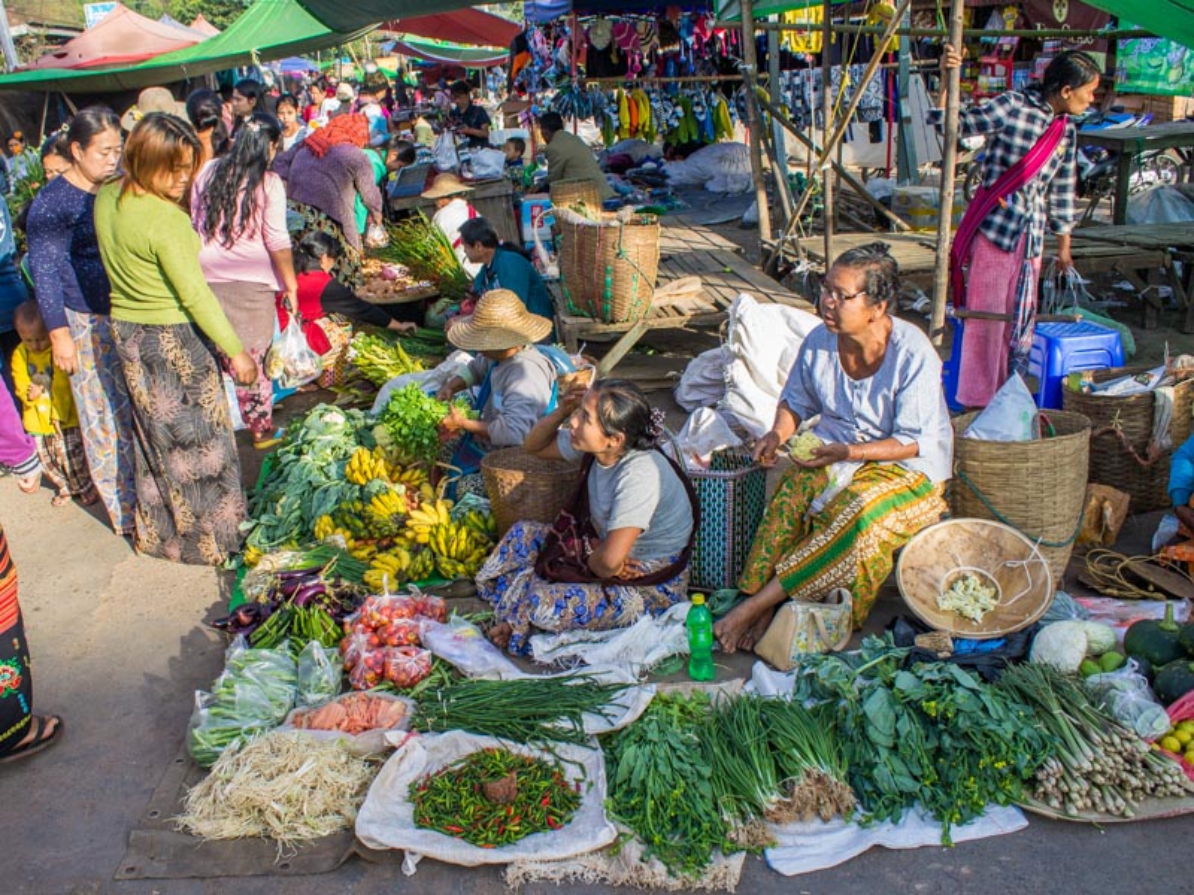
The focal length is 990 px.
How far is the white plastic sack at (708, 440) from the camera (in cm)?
472.7
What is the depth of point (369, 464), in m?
4.83
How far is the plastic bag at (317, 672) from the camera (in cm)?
344.3
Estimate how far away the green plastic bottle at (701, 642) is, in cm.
346.7
